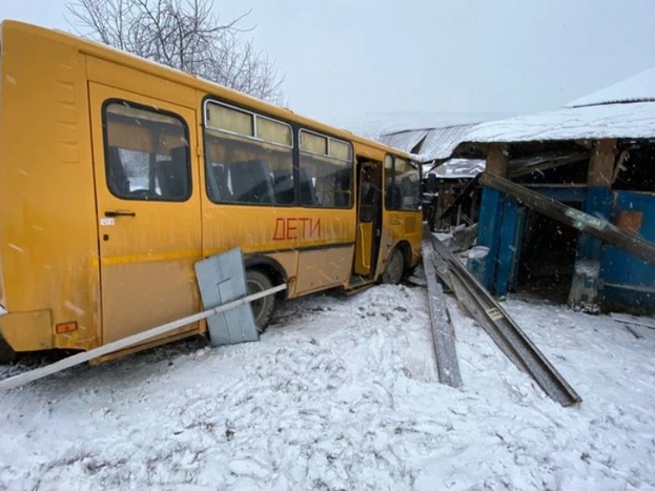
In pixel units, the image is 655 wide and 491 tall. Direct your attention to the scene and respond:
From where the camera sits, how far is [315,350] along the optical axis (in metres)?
3.93

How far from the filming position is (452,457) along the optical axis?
8.20 feet

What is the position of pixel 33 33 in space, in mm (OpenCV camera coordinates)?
(-2057, -1483, 2426)

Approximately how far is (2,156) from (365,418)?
325 centimetres

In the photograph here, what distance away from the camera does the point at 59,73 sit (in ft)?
8.24

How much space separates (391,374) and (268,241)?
200 centimetres

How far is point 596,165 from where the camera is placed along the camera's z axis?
629 centimetres

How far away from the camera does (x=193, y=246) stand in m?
3.39

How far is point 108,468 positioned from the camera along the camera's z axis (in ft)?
7.14

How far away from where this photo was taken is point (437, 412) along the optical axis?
3.00m

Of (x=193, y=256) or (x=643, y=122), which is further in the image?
(x=643, y=122)

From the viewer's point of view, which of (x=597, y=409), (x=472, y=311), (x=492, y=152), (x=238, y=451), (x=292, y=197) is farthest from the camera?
(x=492, y=152)

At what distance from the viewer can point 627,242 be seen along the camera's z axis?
546 centimetres

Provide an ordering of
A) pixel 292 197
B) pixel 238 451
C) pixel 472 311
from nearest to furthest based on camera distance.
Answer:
pixel 238 451, pixel 292 197, pixel 472 311

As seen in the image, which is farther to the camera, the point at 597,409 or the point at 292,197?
the point at 292,197

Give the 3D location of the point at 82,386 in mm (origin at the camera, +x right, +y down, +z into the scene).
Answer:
(-2130, 1224, 3033)

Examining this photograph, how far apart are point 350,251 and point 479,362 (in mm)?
2557

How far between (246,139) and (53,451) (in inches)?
123

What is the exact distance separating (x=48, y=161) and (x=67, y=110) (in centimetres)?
40

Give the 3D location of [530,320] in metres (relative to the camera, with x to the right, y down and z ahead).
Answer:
(3.16, 1.17, 5.70)

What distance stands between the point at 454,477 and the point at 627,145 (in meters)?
6.66

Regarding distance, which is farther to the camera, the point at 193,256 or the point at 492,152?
the point at 492,152

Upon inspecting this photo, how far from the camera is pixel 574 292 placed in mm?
6276
